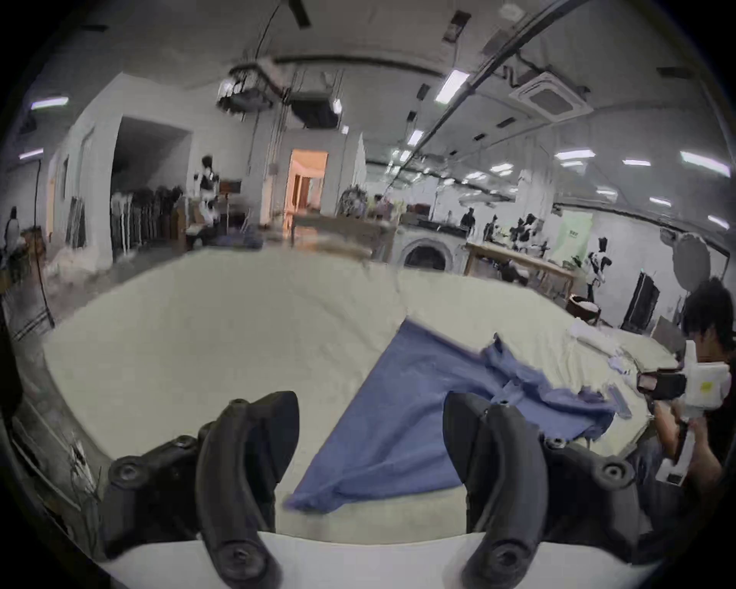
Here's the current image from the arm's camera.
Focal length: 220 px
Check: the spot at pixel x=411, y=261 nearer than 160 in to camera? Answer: Yes.
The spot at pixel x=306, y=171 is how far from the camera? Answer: Roughly 5790 mm.
